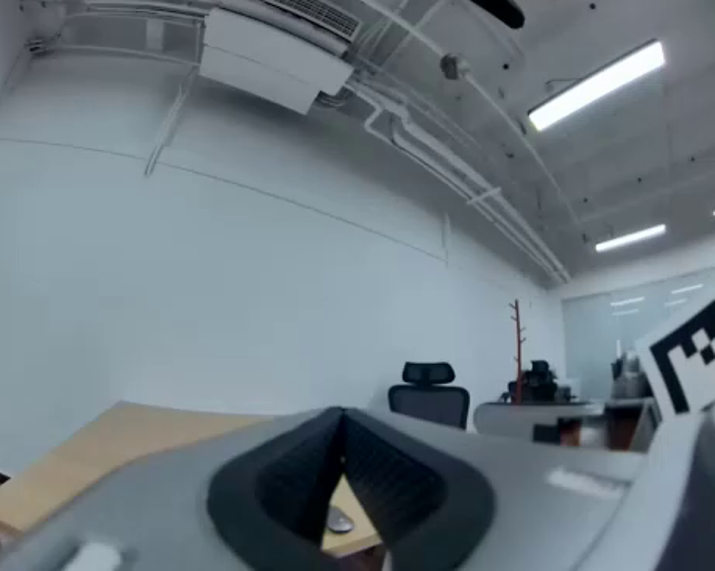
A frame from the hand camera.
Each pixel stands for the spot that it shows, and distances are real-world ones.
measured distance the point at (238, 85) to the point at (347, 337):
1.9 meters.
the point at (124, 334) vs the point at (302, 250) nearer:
The point at (124, 334).
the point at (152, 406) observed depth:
0.8 meters.
